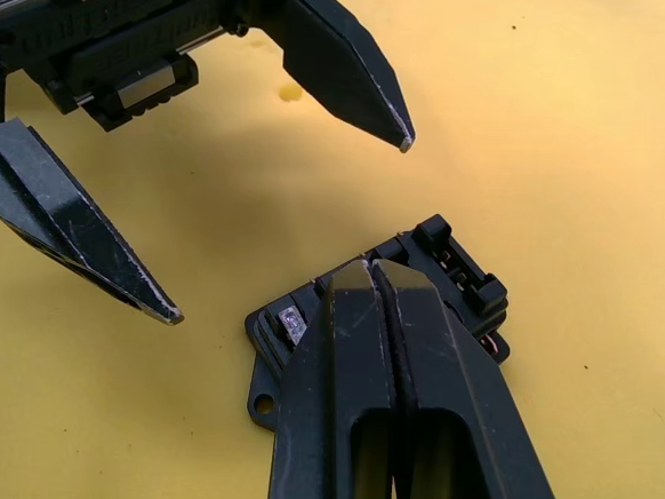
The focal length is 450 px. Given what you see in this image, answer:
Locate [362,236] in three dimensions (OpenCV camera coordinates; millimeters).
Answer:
(11, -5, 156)

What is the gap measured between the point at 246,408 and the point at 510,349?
82mm

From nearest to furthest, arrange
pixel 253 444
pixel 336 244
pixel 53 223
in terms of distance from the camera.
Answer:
pixel 53 223
pixel 253 444
pixel 336 244

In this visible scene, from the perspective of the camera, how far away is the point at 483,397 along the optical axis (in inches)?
2.44

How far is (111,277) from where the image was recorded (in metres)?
0.09

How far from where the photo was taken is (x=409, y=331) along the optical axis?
68 millimetres

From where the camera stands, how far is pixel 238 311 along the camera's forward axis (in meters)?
0.14

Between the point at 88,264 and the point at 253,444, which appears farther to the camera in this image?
the point at 253,444

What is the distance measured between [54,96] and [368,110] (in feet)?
0.30

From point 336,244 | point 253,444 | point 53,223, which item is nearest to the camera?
point 53,223

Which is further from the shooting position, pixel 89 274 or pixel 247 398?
pixel 247 398

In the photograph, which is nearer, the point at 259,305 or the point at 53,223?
the point at 53,223

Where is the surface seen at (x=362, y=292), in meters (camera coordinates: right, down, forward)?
(0.005, 0.007, 0.077)

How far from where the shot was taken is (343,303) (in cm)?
7.4

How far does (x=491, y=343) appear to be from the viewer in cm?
13.7

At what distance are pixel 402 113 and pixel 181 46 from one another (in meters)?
0.08

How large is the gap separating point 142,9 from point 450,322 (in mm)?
121

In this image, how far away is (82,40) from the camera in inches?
4.77

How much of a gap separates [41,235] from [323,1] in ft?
0.32

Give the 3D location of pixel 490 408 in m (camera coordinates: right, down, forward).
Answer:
(0.021, 0.021, 0.061)

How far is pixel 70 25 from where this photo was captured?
116 mm

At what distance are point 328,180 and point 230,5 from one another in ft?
0.22

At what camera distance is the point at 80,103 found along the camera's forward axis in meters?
0.13
